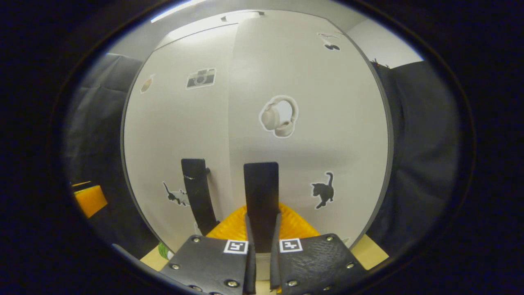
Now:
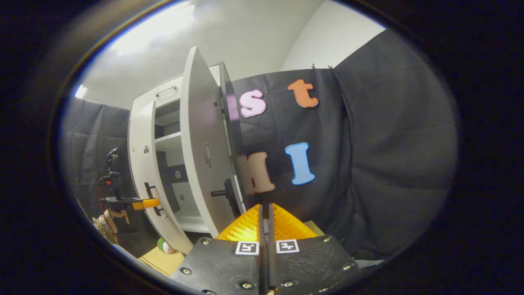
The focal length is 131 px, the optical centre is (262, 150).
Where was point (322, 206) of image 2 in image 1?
hidden
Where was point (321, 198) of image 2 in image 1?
hidden
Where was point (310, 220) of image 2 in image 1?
hidden
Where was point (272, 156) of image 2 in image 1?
hidden
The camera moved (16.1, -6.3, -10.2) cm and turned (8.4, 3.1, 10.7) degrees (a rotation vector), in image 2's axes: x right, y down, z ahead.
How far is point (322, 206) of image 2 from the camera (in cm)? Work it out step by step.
Same point in image 1: hidden, so can't triangulate
Depth by eye ≈ 86.2 cm
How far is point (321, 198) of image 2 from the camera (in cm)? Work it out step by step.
Same point in image 1: hidden, so can't triangulate
Depth by eye ≈ 86.7 cm
